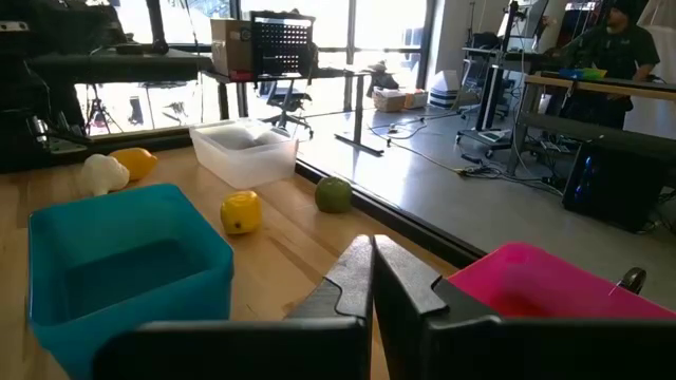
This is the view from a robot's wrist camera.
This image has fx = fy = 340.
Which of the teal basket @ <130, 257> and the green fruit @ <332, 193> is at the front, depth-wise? The teal basket is closest.
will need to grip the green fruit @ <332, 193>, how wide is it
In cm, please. Something like 4.9cm.
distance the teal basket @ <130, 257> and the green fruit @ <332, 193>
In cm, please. Around 24.3cm, point to point.
